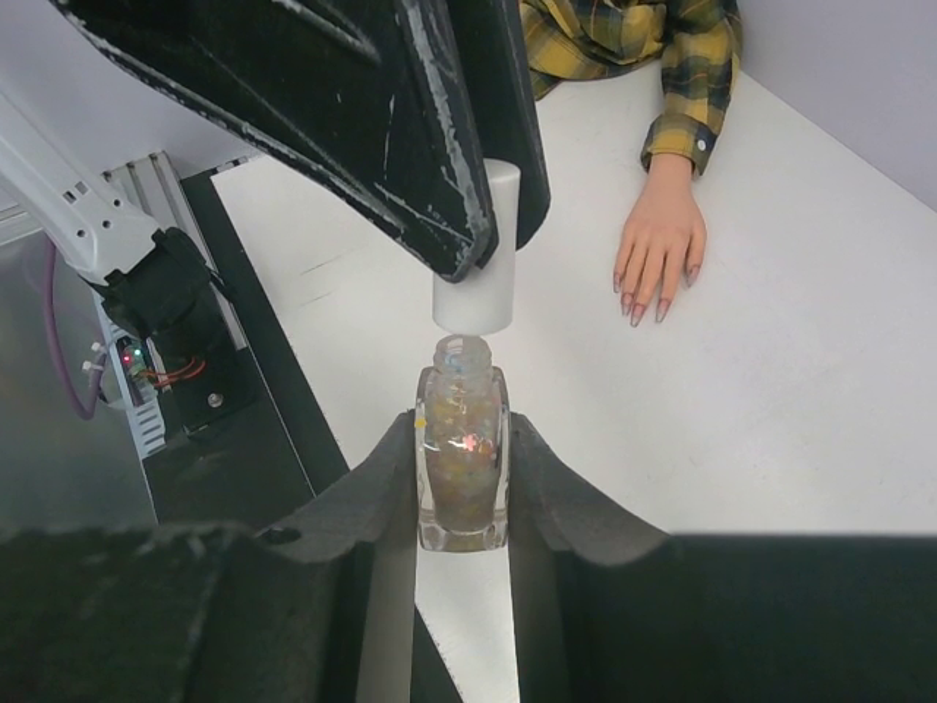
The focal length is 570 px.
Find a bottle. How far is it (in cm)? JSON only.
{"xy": [463, 416], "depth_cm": 12.1}
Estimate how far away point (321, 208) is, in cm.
68.2
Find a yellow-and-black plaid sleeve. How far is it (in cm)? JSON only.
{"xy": [704, 28], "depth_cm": 73.2}
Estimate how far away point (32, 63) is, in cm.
59.8
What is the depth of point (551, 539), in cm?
7.1
